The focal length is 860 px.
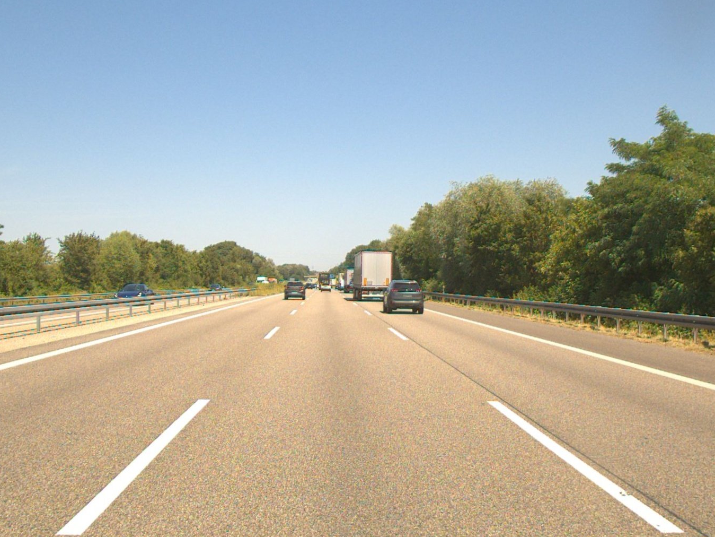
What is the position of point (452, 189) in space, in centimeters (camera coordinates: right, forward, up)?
(814, 7384, 647)

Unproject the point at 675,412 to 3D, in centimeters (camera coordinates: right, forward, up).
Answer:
(381, 1029, -164)

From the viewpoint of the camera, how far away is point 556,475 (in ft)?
22.6

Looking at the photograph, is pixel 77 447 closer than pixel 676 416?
Yes

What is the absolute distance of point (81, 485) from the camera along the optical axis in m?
6.28

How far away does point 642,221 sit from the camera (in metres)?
35.9

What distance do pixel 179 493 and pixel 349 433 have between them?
275cm

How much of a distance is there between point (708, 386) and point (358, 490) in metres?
8.84

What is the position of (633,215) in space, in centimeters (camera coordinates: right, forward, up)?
(1256, 3918, 229)

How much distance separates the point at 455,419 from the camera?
958 cm

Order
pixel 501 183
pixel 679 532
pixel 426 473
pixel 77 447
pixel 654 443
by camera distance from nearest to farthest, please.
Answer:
pixel 679 532, pixel 426 473, pixel 77 447, pixel 654 443, pixel 501 183

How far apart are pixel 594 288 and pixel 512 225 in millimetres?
17645

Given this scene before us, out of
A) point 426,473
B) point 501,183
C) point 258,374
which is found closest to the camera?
point 426,473

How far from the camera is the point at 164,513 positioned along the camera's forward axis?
5635 mm

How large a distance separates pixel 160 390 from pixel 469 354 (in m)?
8.33

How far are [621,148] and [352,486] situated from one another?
35.5 m

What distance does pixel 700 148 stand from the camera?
3489 centimetres

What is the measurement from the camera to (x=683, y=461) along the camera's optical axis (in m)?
7.52

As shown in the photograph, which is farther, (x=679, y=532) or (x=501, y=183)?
(x=501, y=183)

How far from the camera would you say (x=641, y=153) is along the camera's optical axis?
122ft

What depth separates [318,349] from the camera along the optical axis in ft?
63.7

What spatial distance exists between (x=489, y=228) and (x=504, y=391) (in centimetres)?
5301

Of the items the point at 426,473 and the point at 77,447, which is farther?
the point at 77,447
